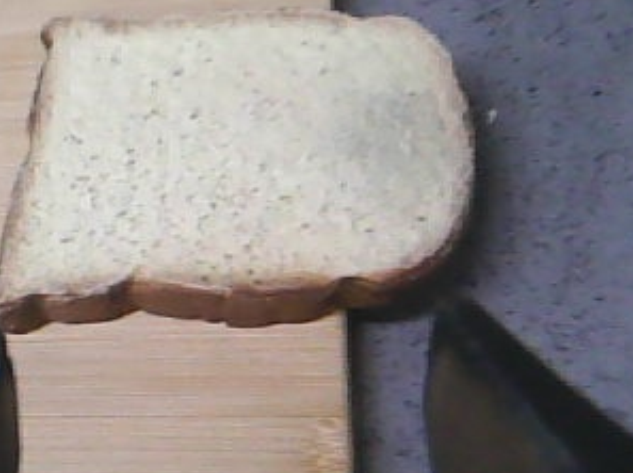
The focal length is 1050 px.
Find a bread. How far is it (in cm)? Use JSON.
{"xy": [231, 167], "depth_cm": 31.6}
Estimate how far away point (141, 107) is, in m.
0.335
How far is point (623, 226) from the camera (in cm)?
32.2
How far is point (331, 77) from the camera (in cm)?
33.1
